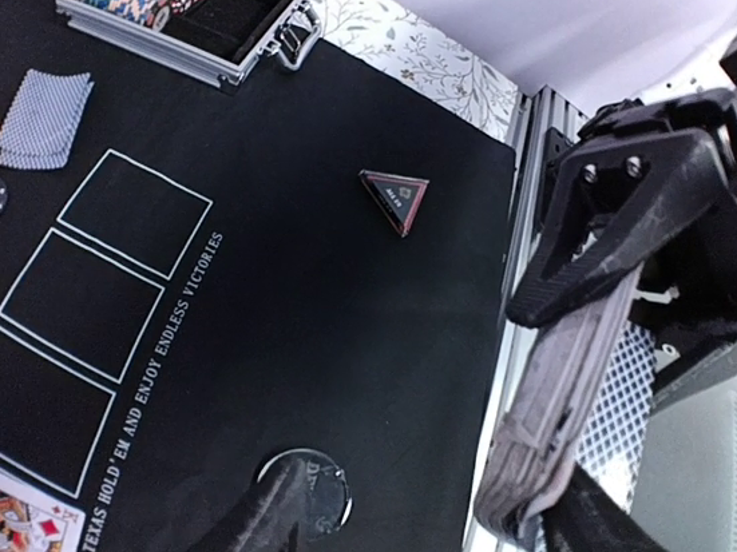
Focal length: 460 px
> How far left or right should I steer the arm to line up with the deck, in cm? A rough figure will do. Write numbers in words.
Right by three centimetres
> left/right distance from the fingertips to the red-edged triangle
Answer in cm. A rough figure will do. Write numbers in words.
Left by three centimetres
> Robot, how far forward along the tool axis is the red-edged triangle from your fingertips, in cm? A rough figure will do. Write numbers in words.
Thirty-one centimetres
